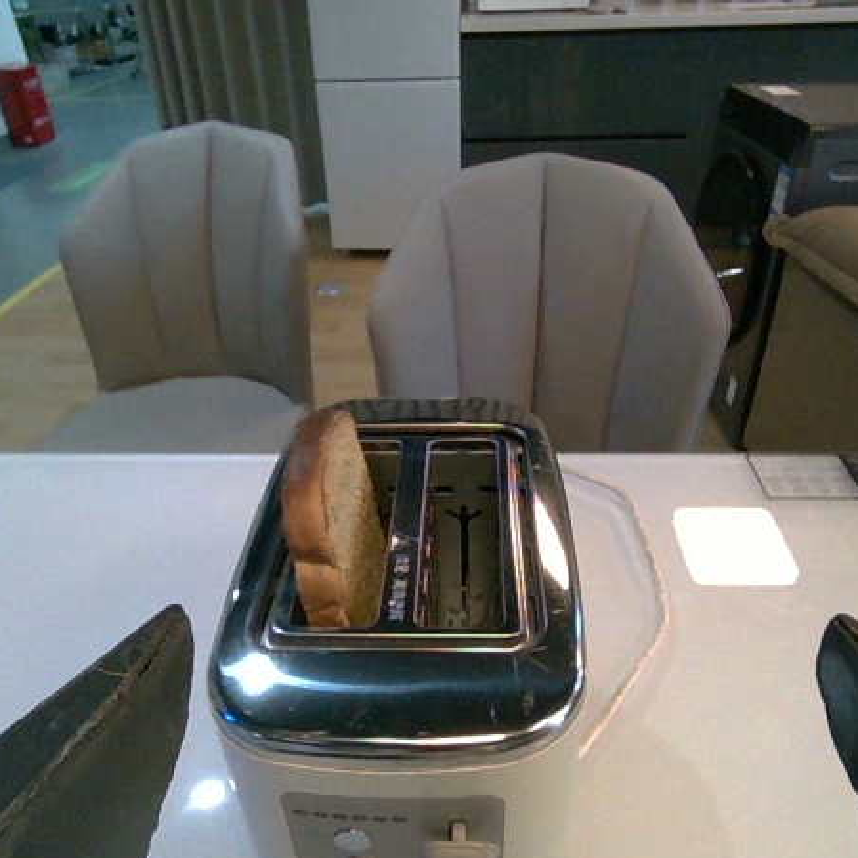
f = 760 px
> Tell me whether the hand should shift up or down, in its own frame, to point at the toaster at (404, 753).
down
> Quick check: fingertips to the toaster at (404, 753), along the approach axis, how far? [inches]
4.2
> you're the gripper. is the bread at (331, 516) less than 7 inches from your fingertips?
No.
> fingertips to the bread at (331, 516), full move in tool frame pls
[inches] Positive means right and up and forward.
-2.2, -4.5, 7.8
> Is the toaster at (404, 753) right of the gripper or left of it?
left
